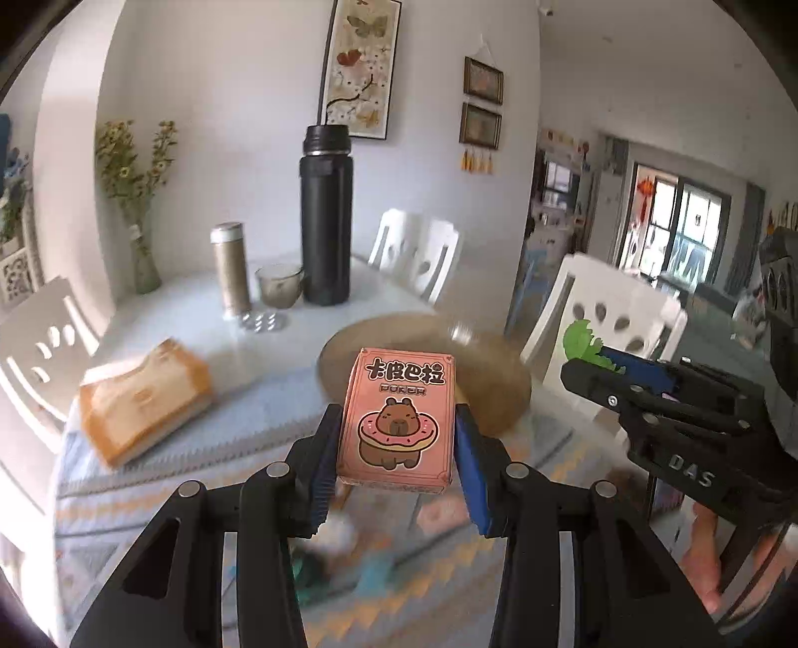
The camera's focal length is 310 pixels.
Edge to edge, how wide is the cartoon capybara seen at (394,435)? About 25 millimetres, judging by the image.
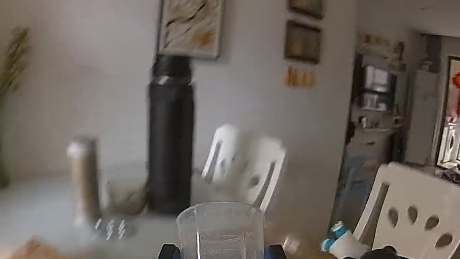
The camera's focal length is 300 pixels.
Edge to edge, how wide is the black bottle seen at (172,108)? About 102 millimetres, judging by the image.
